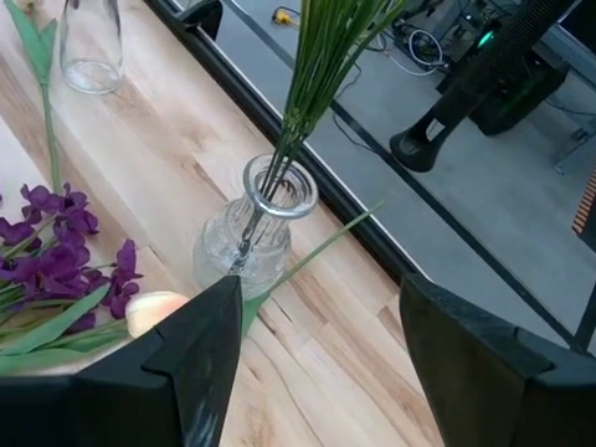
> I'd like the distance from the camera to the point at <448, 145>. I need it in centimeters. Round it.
236 centimeters
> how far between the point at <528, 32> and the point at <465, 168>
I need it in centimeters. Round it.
87 centimeters
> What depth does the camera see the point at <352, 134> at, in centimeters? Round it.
205 centimeters
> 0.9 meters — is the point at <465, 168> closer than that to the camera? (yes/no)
No
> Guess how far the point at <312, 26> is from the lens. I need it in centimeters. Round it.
19 centimeters
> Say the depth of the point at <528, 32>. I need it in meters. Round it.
1.54 meters
